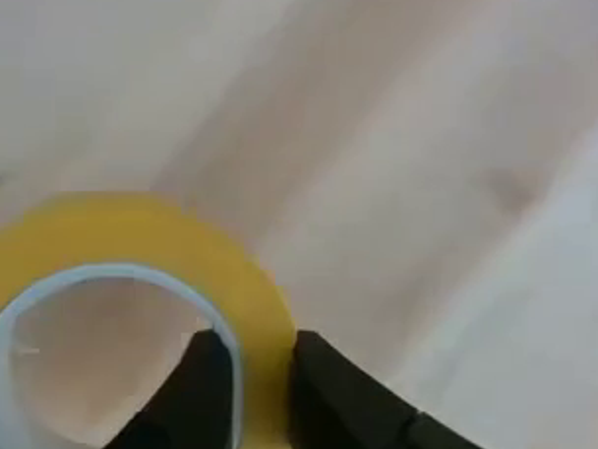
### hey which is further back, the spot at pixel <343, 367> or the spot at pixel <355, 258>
The spot at pixel <355, 258>.

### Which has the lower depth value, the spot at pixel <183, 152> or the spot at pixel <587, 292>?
The spot at pixel <183, 152>.

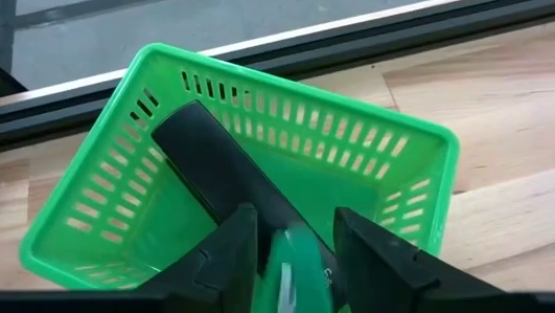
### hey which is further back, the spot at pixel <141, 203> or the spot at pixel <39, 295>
The spot at pixel <141, 203>.

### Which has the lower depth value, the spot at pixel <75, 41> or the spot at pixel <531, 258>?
The spot at pixel <531, 258>.

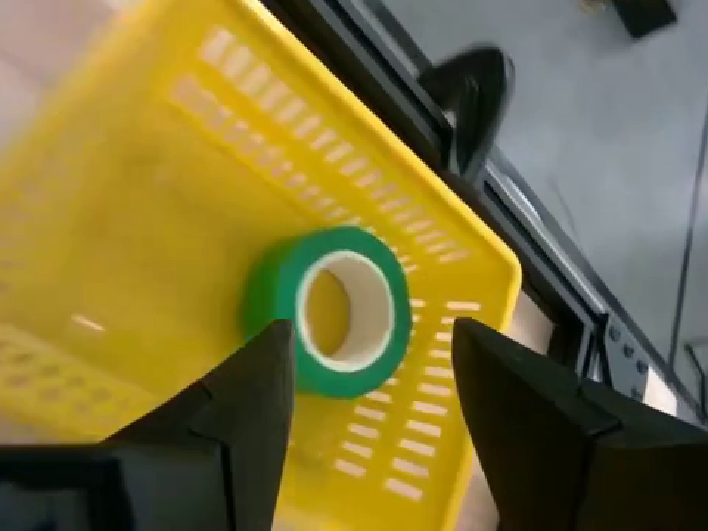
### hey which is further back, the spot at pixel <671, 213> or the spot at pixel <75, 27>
The spot at pixel <671, 213>.

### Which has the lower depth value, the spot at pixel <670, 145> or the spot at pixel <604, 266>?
The spot at pixel <604, 266>.

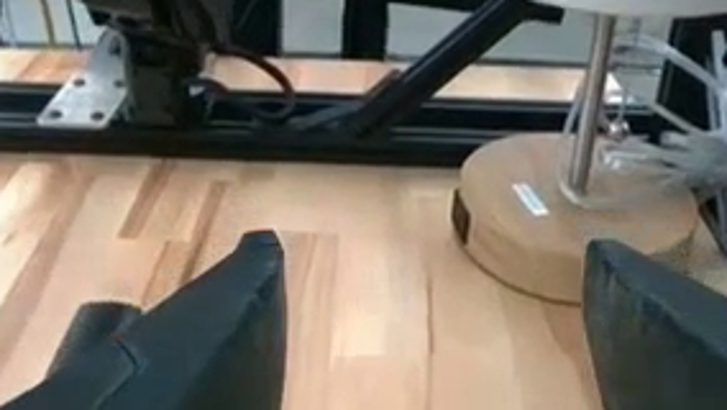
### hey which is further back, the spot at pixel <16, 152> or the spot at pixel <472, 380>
The spot at pixel <16, 152>.

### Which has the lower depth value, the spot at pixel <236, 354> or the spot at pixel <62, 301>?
The spot at pixel <236, 354>.

